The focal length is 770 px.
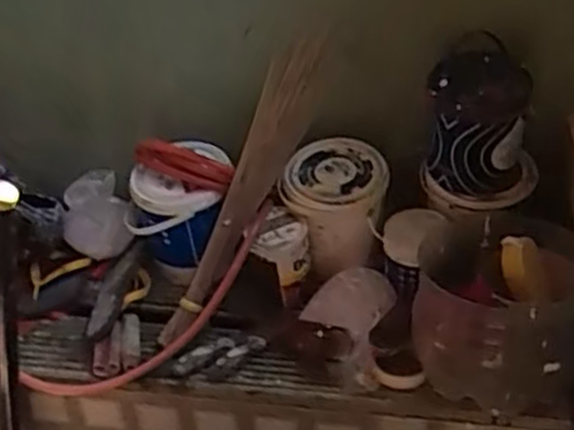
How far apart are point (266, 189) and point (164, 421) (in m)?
0.422

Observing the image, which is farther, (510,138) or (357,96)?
(357,96)

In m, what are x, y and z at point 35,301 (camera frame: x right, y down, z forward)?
(-0.445, 0.154, 1.361)

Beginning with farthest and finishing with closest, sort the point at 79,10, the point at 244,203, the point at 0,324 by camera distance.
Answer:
the point at 79,10 > the point at 244,203 > the point at 0,324

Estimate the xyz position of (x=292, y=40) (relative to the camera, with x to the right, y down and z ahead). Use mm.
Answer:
(9, -307, 1357)

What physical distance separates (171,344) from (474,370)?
0.481 m

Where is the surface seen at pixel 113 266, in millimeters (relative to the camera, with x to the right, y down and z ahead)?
(-313, 93, 1385)

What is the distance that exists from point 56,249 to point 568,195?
89.0 centimetres

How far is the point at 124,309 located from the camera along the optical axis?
51.57 inches

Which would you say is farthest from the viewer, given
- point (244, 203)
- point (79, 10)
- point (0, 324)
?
point (79, 10)

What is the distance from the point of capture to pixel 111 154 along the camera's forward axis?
1.713m

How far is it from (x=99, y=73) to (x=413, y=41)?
719 millimetres

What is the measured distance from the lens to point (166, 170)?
1.287 metres

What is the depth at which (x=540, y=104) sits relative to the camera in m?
1.384

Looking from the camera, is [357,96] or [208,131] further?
[208,131]

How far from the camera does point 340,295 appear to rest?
4.003 ft

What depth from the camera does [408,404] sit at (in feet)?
3.824

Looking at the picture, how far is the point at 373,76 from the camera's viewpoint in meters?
1.280

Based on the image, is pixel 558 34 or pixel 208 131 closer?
pixel 558 34

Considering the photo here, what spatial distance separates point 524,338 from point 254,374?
426 millimetres

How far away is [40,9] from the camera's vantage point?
1.530 m

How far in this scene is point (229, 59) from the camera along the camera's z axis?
1470 millimetres

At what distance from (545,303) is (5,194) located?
73.2cm
